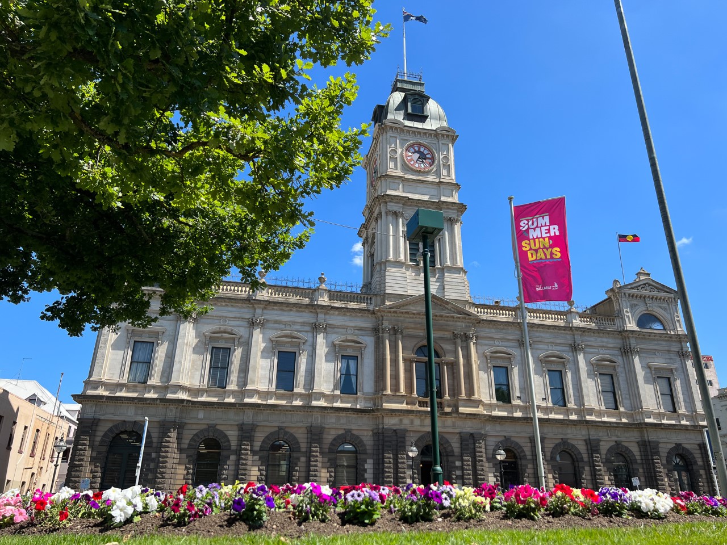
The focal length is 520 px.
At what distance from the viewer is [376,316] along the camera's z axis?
3303 cm

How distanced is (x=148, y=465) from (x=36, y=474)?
22.8 metres

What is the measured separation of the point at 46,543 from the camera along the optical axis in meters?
7.66

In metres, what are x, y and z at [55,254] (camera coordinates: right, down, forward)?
(-7.53, -0.45, 12.71)

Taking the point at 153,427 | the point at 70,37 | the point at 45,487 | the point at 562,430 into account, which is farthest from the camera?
the point at 45,487

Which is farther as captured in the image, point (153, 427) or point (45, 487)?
point (45, 487)

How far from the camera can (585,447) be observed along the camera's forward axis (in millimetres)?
33156

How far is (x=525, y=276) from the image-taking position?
2728 centimetres

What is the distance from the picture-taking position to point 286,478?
2891cm

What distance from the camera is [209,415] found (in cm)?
2903

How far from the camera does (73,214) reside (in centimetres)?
1243

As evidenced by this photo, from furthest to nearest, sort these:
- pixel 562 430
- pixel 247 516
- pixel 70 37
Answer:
pixel 562 430 → pixel 247 516 → pixel 70 37

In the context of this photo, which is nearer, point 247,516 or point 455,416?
point 247,516

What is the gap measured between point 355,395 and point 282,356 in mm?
5027

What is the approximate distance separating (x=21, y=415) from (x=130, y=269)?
29.1 m

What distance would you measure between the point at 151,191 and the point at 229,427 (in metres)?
19.7

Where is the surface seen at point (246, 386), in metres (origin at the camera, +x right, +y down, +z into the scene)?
(-6.77, 6.60, 29.95)

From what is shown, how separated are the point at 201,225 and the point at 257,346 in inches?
691

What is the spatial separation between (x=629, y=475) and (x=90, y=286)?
33723 millimetres

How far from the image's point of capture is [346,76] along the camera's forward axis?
11.4 metres

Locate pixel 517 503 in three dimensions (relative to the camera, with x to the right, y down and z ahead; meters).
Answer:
(3.14, 4.73, 10.61)

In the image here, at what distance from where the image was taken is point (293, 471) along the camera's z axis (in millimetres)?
28781
